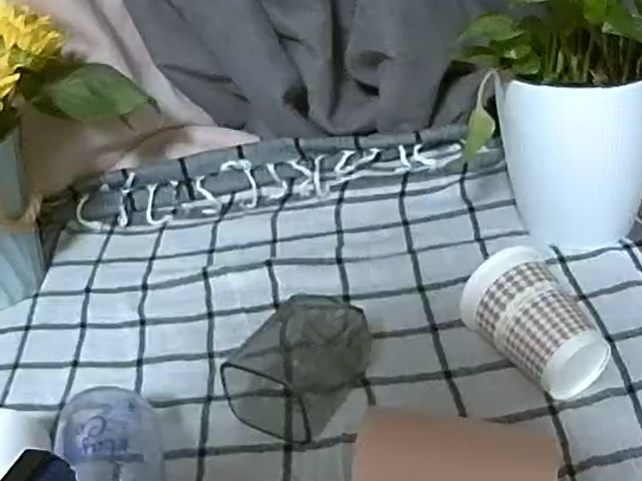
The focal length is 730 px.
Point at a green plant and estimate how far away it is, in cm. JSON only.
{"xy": [584, 132], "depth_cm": 53.4}
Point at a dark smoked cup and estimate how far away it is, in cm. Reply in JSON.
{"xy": [300, 363], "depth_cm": 52.9}
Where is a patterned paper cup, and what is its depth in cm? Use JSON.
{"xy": [537, 322], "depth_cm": 45.5}
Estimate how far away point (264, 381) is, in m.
0.52
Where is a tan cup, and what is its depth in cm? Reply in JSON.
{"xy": [454, 475], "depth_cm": 35.5}
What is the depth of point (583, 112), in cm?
52.2
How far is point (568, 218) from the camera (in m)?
0.59
